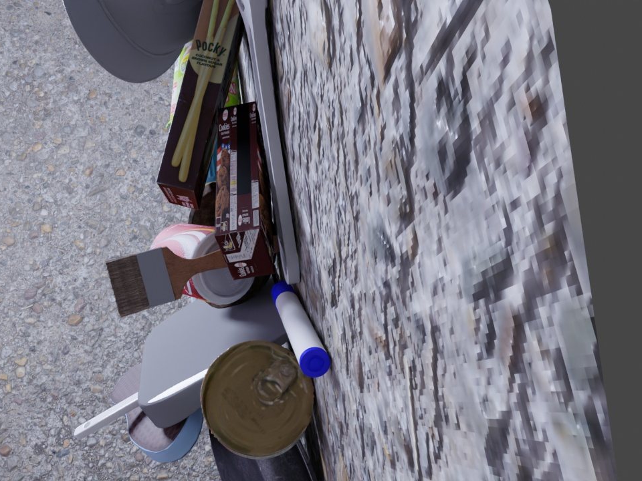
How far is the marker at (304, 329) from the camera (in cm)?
43.6
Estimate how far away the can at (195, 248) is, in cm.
54.4
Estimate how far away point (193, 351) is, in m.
0.592
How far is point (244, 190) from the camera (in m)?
0.461
